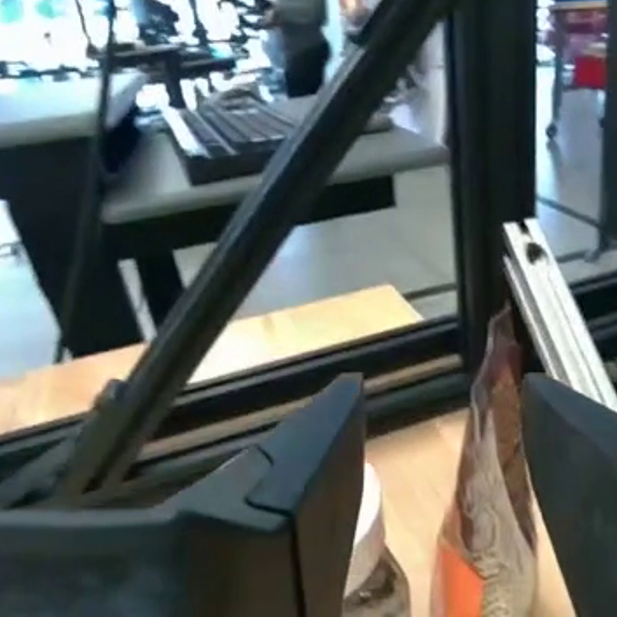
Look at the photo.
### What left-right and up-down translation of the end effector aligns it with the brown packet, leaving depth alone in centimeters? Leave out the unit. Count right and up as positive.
1.3, -6.0

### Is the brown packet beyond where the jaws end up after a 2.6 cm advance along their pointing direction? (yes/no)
no

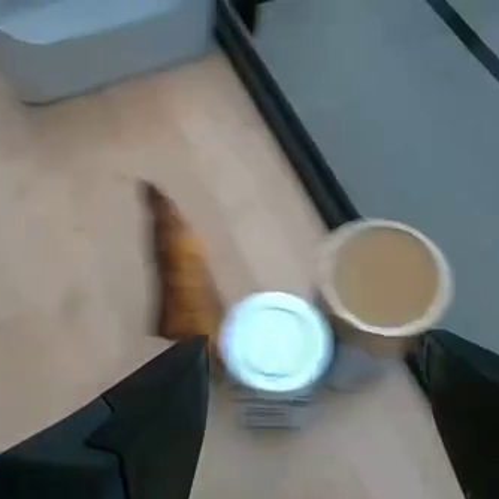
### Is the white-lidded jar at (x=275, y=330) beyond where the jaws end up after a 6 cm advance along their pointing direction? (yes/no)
yes

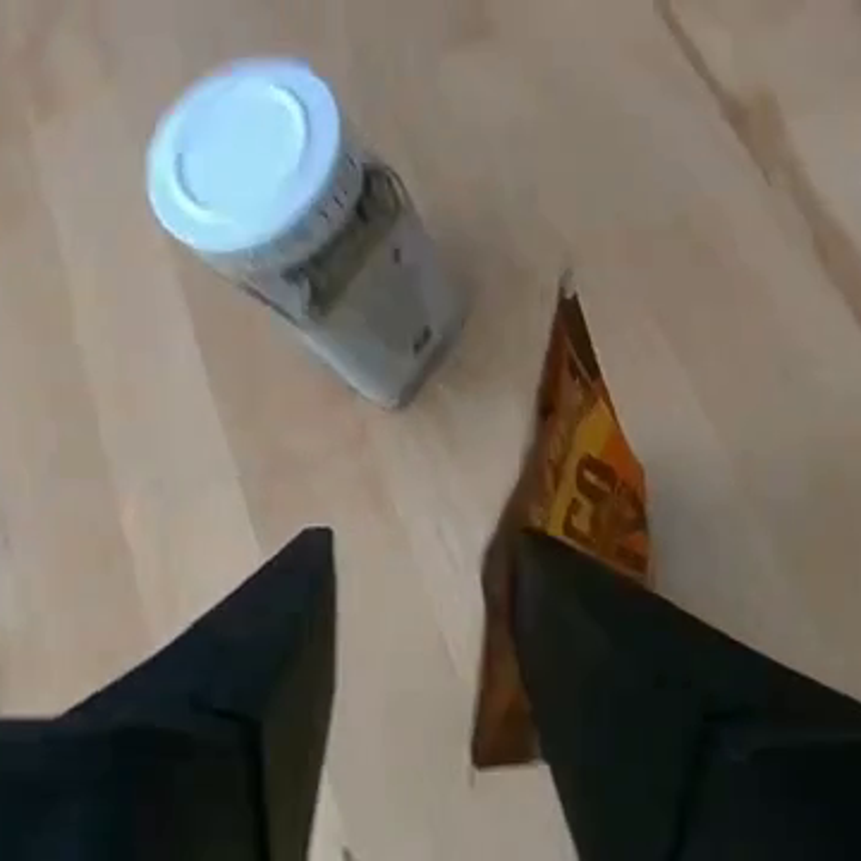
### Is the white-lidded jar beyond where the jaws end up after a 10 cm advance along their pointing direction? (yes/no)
no

